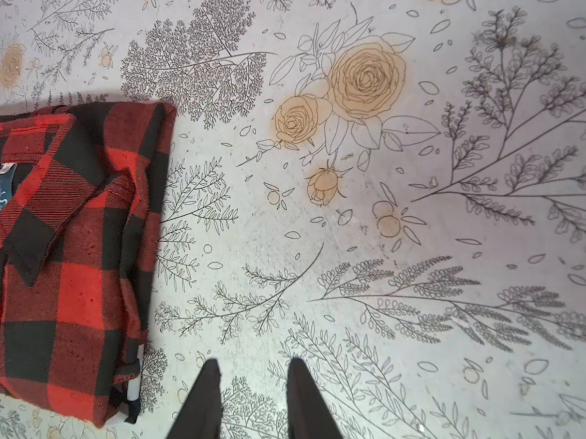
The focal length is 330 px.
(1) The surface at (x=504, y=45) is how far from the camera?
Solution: 15.2 centimeters
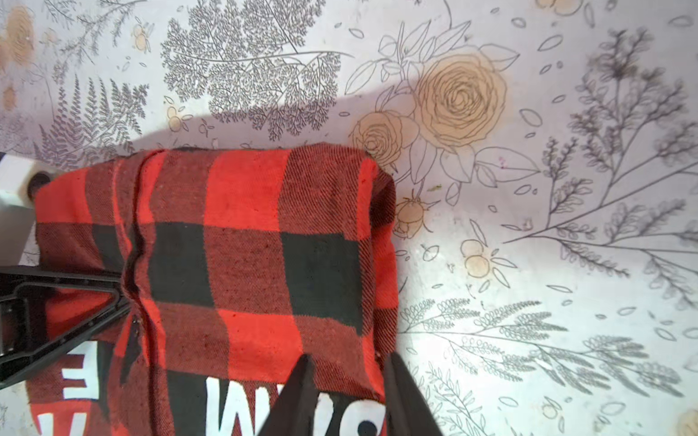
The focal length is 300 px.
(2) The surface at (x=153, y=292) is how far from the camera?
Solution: 15.9 centimeters
